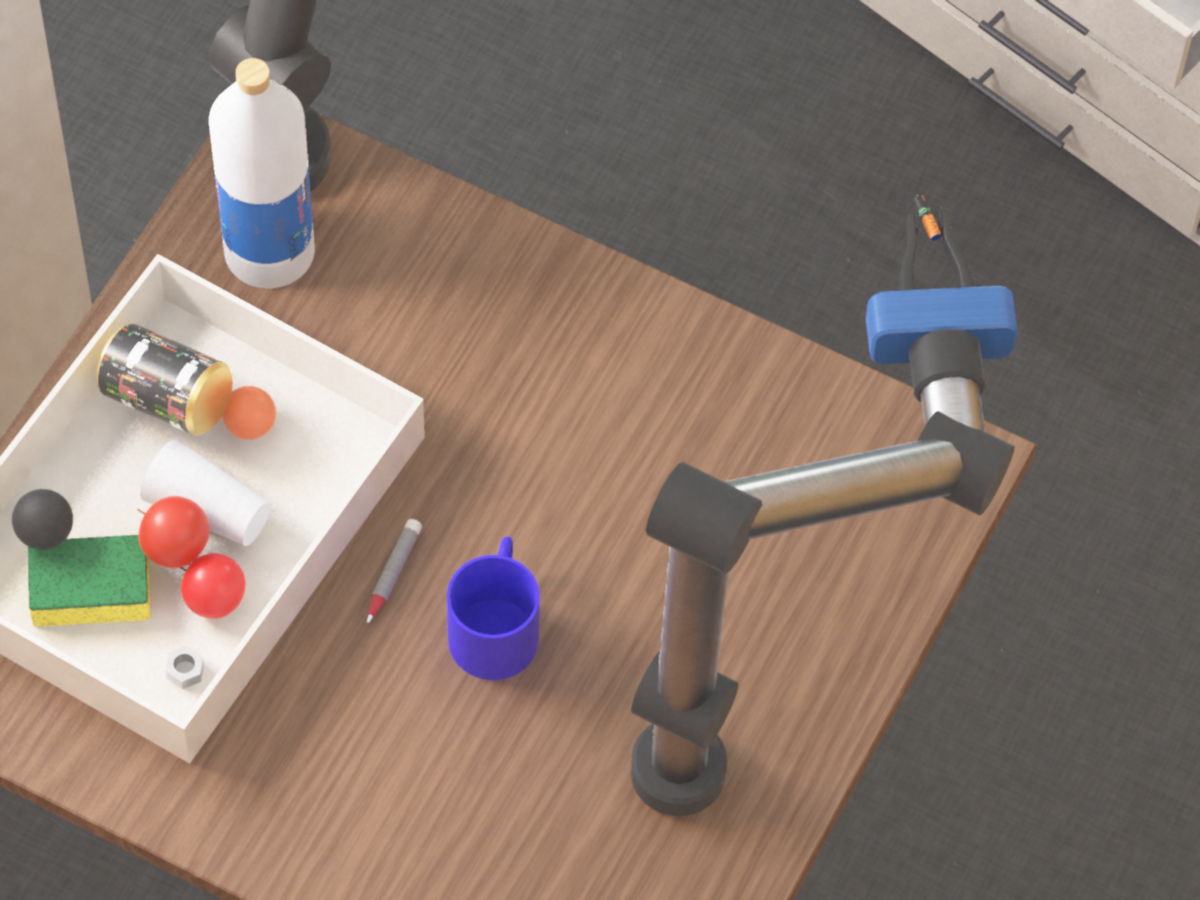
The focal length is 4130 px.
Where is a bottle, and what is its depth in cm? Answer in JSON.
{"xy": [262, 179], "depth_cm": 384.7}
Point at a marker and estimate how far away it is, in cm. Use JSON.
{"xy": [394, 566], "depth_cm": 386.2}
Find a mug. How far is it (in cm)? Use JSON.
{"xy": [493, 615], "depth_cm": 385.1}
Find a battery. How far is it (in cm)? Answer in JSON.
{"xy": [927, 217], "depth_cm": 365.6}
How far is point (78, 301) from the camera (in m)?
4.73
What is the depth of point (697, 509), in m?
3.32
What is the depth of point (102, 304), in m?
4.01
